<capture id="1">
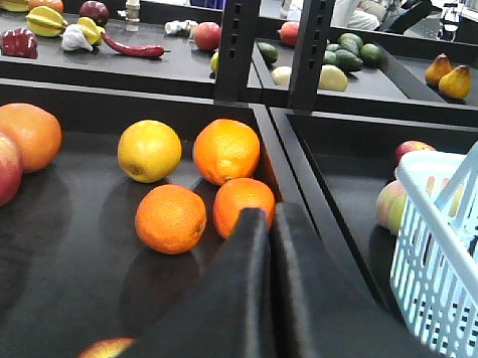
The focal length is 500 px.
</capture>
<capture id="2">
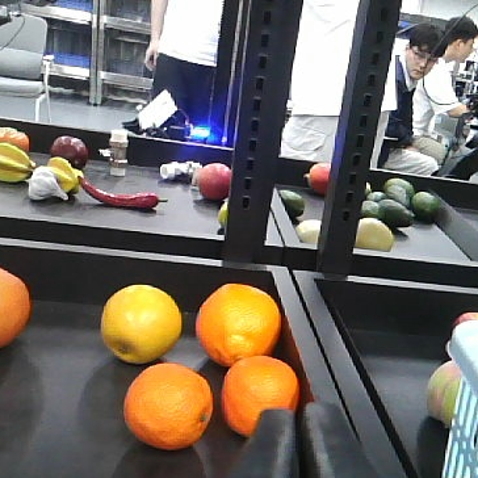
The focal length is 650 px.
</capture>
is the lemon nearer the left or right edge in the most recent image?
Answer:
left
